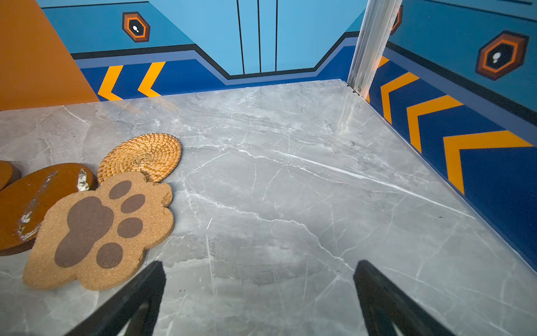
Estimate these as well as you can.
Say whether the tan rattan coaster at 142,157 is less than 61 cm from the pincer tips. Return a boolean.
=> true
Would the gripper have to move left or right to meet the paw-shaped coaster at 98,230?
=> left
How far must the jaws travel forward to reach the level of the paw-shaped coaster at 98,230?
=> 8.1 cm
